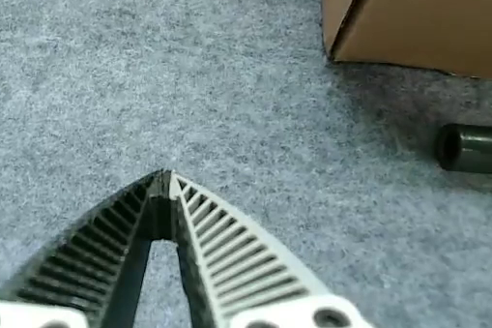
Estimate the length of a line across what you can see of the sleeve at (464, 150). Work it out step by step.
Real size ≈ 1.8 cm
Opposite edges: (463, 172), (467, 124)
Size in pixels = √((467 - 463)² + (172 - 124)²) = 48 px
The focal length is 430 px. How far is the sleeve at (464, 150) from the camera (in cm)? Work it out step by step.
Depth = focal length × real size / size in pixels = 430 × 1.8 / 48 = 16.1 cm
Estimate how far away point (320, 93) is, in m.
0.179
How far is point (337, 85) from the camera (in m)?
0.181
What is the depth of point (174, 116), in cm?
17.7
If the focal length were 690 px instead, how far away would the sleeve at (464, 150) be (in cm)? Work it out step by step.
Depth = focal length × real size / size in pixels = 690 × 1.8 / 48 = 25.9 cm
